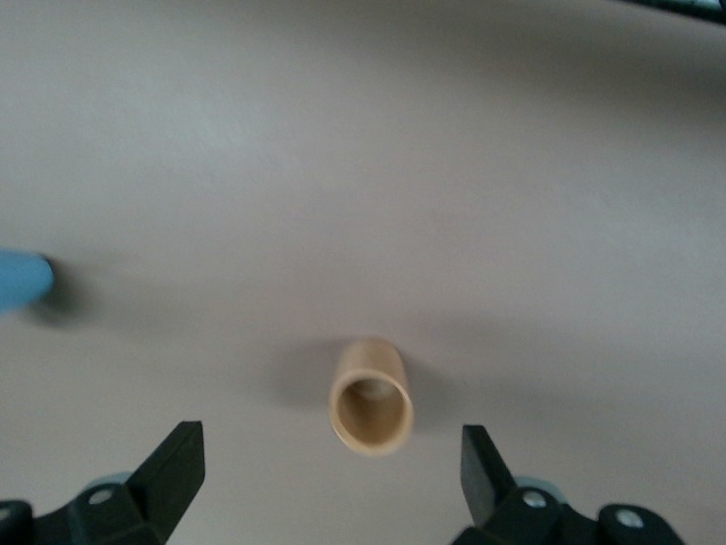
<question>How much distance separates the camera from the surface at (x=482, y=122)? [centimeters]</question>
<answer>50.0 centimeters</answer>
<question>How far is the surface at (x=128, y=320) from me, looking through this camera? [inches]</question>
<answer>21.2 inches</answer>
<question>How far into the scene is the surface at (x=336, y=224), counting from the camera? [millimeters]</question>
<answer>519 millimeters</answer>
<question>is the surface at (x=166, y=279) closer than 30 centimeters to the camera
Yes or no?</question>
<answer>no</answer>
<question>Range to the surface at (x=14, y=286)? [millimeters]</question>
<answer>470 millimeters</answer>
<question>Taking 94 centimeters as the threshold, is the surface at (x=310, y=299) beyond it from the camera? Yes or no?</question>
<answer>no</answer>
